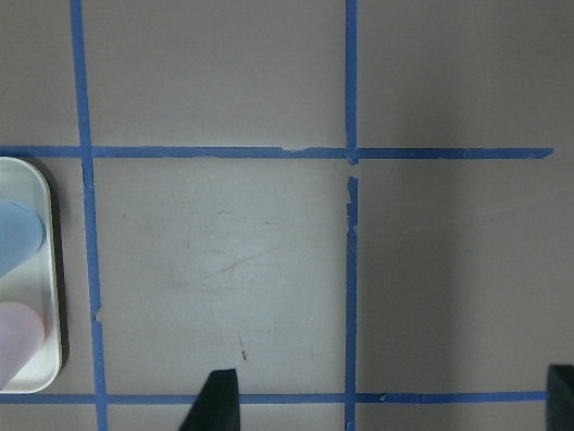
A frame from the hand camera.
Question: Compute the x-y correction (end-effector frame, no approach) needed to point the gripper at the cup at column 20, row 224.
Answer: Depth aside, aligning with the cup at column 20, row 224 needs a move of 296 mm left and 5 mm up.

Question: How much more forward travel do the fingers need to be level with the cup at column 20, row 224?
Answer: Counting only the direction the gripper points, the cup at column 20, row 224 is ahead of the jaw tips by 272 mm.

